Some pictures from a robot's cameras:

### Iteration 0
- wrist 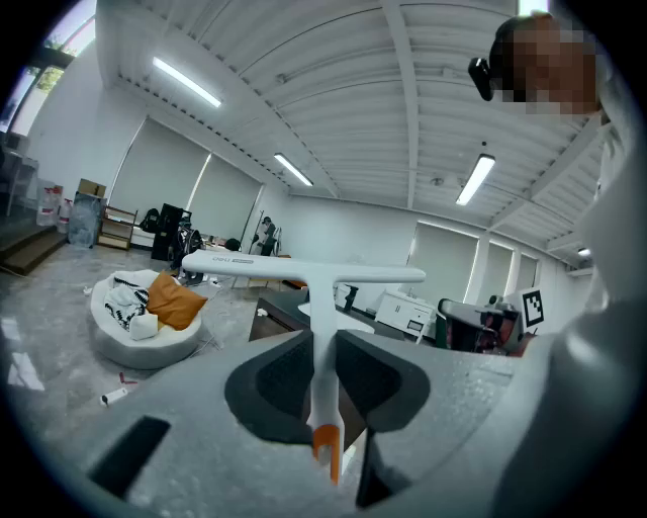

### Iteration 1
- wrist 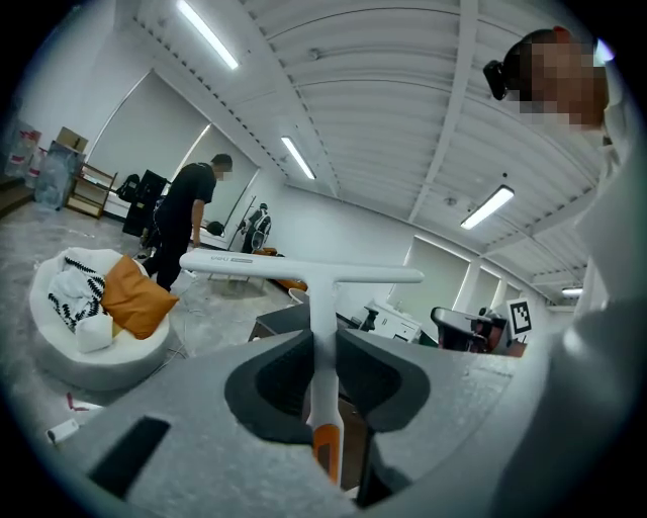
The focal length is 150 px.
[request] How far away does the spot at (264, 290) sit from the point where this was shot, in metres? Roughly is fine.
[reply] 2.8 meters
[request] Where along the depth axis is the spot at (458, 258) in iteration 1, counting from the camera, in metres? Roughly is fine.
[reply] 2.9 meters
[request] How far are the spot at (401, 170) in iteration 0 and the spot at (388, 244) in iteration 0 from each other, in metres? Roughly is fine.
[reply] 1.7 meters
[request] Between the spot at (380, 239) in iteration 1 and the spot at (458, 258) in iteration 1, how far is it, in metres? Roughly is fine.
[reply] 1.9 meters
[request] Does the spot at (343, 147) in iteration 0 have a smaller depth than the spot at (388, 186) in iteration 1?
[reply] Yes
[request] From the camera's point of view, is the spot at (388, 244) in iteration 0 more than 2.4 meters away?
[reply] Yes
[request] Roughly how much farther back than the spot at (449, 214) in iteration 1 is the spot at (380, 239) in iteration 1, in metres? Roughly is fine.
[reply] 1.1 meters
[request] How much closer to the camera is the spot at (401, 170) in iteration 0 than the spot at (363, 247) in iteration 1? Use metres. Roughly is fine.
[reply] 1.3 meters
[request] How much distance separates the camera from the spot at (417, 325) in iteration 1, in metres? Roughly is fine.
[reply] 2.4 meters
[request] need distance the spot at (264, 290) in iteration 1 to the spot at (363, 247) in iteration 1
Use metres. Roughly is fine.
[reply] 2.4 meters
